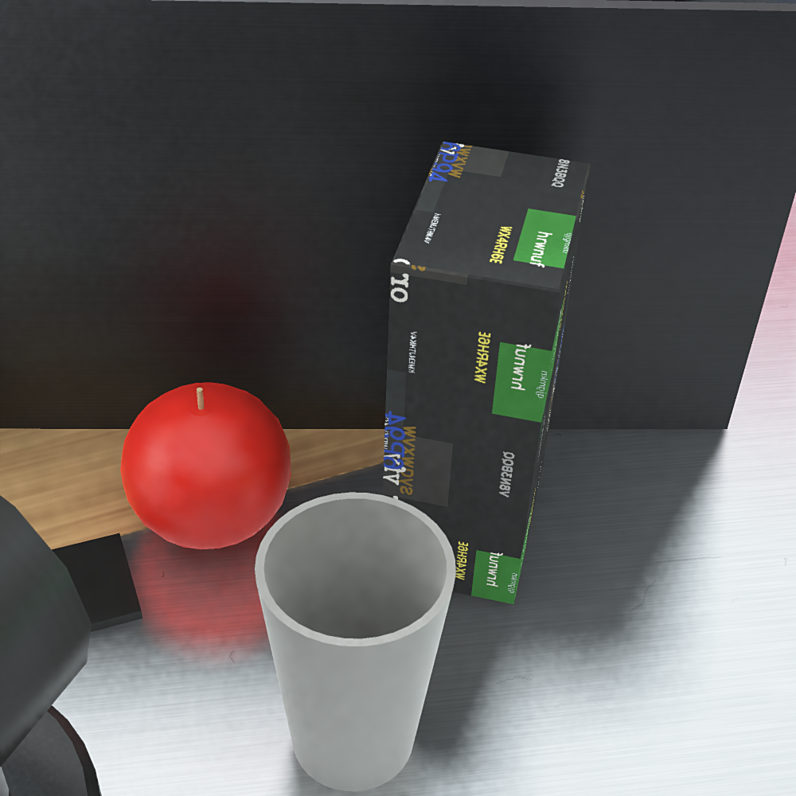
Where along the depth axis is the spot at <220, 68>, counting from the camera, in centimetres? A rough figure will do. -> It's roughly 48 cm from the lens.
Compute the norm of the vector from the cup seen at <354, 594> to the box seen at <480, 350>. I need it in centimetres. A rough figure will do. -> Approximately 10 cm.
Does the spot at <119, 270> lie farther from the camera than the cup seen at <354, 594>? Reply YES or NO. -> YES
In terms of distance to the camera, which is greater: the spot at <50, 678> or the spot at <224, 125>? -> The spot at <224, 125> lies farther out.
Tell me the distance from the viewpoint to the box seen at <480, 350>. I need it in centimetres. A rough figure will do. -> Approximately 44 cm.
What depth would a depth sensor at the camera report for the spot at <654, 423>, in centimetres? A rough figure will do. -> 61 cm or so.
